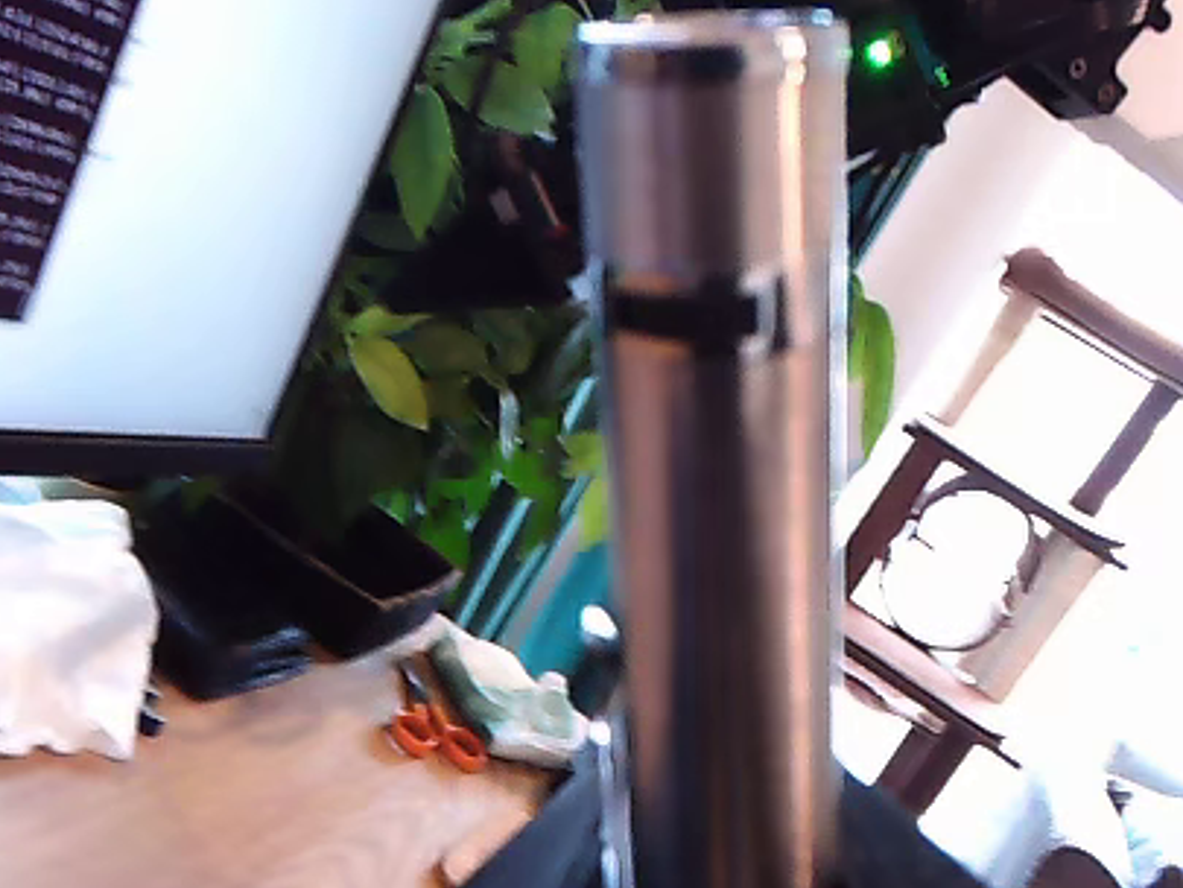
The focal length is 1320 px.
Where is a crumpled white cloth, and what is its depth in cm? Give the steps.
Location: (45, 614)
Edges: (34, 756), (41, 502)
Size in the image = √((41 - 34)² + (756 - 502)²) = 254 px
Real size ≈ 10.9 cm
Depth = focal length · real size / size in the image = 1320 · 10.9 / 254 = 56.6 cm
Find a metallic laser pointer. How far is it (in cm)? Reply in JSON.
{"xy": [714, 486], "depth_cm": 8.7}
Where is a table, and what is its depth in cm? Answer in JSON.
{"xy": [68, 877], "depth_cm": 48.0}
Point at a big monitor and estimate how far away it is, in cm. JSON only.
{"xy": [39, 106], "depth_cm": 41.5}
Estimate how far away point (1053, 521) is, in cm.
266.7
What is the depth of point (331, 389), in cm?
67.8
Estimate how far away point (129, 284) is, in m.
0.484
